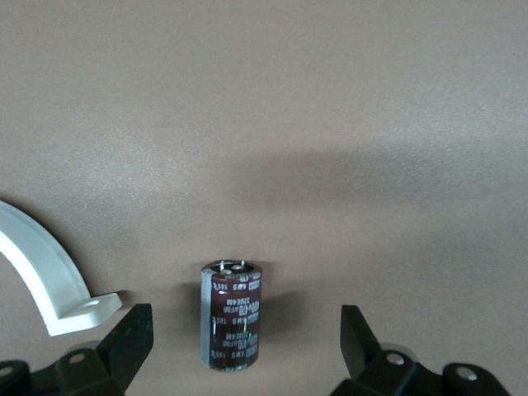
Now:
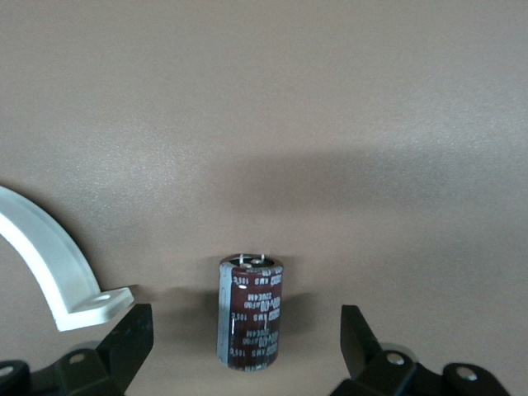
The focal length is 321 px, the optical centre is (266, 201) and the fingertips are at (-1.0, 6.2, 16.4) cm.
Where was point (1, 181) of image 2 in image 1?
out of view
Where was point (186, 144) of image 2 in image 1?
[170, 156]
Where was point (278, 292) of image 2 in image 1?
[256, 296]
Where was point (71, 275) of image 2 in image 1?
[61, 282]
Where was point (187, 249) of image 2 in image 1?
[172, 256]
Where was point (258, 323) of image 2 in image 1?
[237, 326]
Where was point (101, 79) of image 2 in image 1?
[88, 94]
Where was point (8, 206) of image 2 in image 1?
[1, 217]
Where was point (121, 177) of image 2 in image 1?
[108, 188]
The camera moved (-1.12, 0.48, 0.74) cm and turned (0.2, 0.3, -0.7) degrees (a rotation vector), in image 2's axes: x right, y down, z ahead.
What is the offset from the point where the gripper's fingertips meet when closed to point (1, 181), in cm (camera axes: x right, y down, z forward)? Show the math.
Same point in image 1: out of view, so can't triangulate
Depth ≈ 16.1 cm
Right of the camera ≈ -13.5 cm
Down from the camera ≈ -1.0 cm
From the fingertips = (right, down, depth) − fingertips = (-13.5, -1.0, 16.1) − (-1.0, 6.2, 16.4) = (-12.5, -7.2, -0.3) cm
Between the fingers? no
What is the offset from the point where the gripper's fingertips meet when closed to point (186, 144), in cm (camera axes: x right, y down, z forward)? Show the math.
Same point in image 1: (170, 156)
Lens distortion: small
Corrected for the turn = (170, 156) rotated by (-0.2, -0.3, 0.7) degrees = (169, 156)
Disparity in x = 169 − 186 = -17 px
Pixels from centre = 169 − 266 = -97 px
Depth = (focal length × move right − pixels from centre × move ahead) ÷ disparity = (321 × (-1.12) − (-97) × 0.74) ÷ (-17) = (-359.52 − (-71.78)) ÷ (-17) = -287.74 ÷ (-17) = 16.9 cm
Right of the camera = (x − centre x) × depth ÷ focal length = (186 − 266) × 16.9 ÷ 321 = -4.2 cm
Down from the camera = (y − centre y) × depth ÷ focal length = (144 − 201) × 16.9 ÷ 321 = -3.0 cm
From the fingertips = (right, down, depth) − fingertips = (-4.2, -3.0, 16.9) − (-1.0, 6.2, 16.4) = (-3.2, -9.2, 0.5) cm
Between the fingers? no
